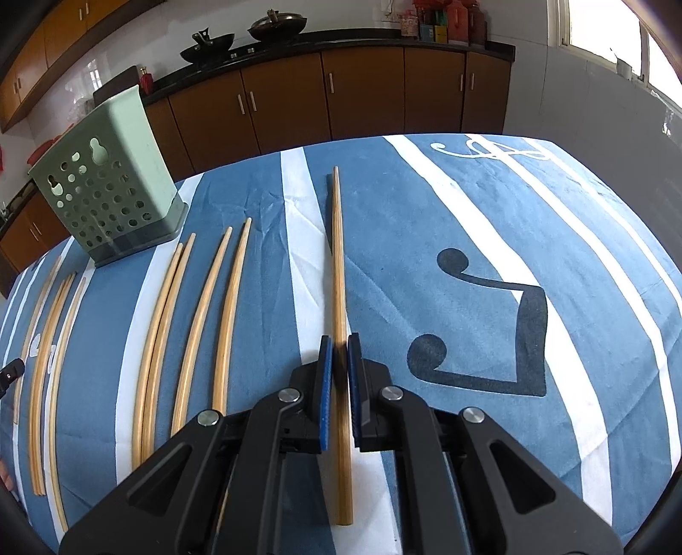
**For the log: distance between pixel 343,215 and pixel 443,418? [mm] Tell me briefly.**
Roughly 164 millimeters.

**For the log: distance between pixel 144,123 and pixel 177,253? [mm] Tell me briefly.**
Roughly 122 millimeters.

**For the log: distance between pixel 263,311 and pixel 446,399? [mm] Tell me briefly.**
Roughly 111 millimeters.

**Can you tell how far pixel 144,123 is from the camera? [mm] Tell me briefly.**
Estimated at 148 millimeters.

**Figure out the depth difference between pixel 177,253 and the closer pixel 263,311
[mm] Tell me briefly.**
Around 35 millimeters, I think.

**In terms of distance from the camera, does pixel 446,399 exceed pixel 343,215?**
no

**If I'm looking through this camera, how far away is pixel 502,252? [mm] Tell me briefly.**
Roughly 165 millimeters.

